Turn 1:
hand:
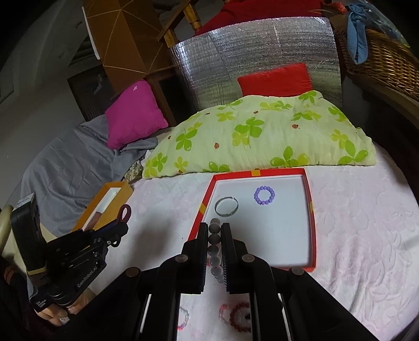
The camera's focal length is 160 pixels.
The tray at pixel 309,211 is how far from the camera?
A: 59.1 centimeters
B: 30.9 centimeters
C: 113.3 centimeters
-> B
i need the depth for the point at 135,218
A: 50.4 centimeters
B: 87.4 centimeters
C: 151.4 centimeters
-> A
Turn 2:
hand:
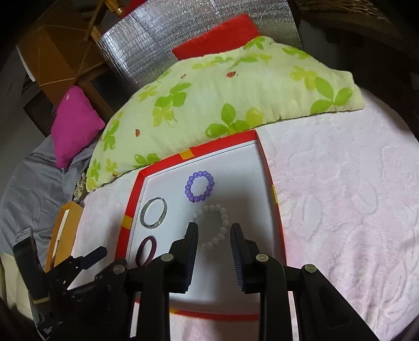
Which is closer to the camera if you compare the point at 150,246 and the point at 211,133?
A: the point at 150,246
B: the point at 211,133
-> A
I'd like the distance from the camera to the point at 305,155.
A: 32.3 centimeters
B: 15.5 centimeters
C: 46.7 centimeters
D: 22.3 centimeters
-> D
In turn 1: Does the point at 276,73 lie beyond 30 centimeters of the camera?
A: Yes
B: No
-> A
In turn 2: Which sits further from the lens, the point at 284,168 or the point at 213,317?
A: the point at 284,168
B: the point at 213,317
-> A
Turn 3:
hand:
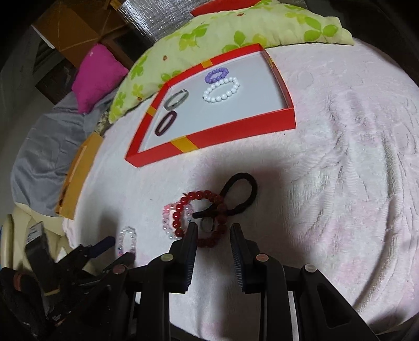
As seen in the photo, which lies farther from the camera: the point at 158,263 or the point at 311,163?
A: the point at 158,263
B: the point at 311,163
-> B
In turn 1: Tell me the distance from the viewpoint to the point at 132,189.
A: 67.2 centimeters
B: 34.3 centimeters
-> A
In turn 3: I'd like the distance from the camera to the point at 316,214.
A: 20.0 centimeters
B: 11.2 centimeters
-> B
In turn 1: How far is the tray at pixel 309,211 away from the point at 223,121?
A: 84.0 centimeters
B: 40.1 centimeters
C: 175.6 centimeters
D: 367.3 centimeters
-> B
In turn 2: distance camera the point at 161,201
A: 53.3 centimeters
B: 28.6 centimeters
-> B
